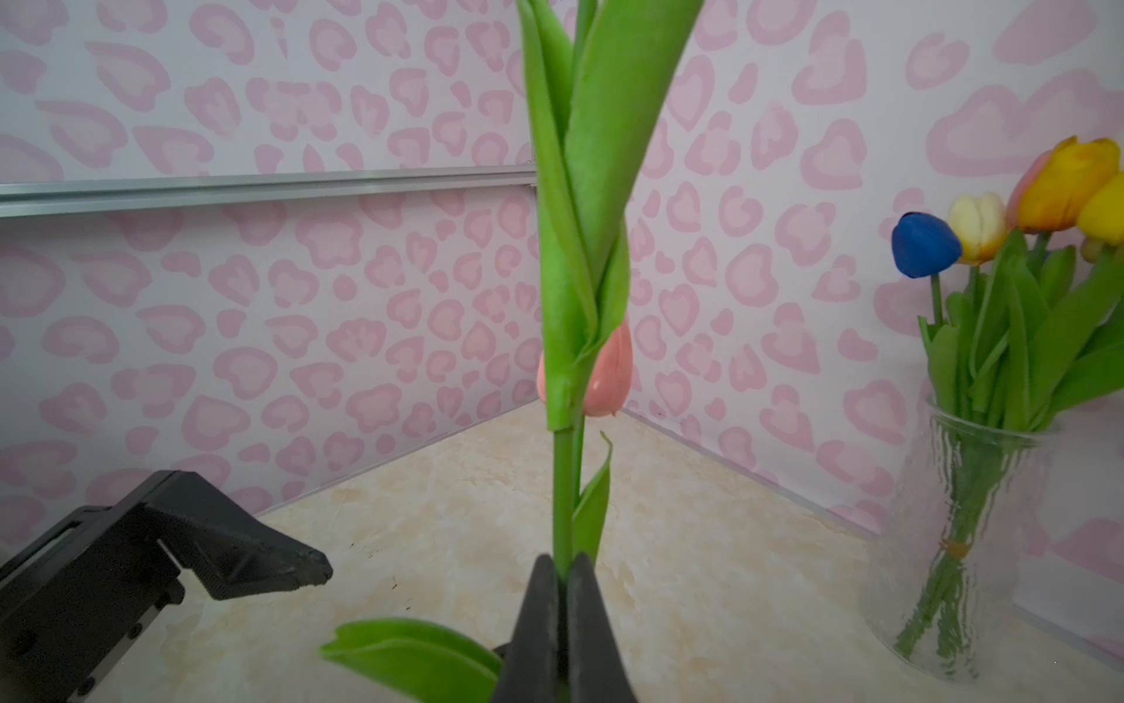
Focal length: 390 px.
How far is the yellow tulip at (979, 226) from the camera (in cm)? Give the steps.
Physical span ≈ 4.3 cm
Endpoints: (970, 196), (990, 259)
Span in the image = √((990 - 970)² + (259 - 196)²) = 66 px
Depth = focal length × physical span / span in the image = 390 × 4.3 / 66 = 25.4 cm
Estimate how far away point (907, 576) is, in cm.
31.1
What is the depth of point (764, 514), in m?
0.464
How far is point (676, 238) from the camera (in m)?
0.568
